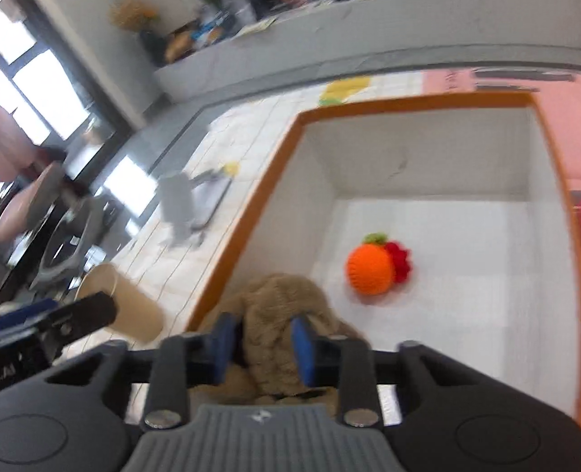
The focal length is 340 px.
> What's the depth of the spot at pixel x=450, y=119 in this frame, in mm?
~245 mm
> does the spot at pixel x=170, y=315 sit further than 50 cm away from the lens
No
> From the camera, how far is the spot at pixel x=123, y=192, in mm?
~1674 mm
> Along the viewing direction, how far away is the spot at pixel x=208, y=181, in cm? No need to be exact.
~49 cm
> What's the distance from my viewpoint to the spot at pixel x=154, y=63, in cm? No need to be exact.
~205 cm
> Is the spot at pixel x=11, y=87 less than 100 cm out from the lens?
No
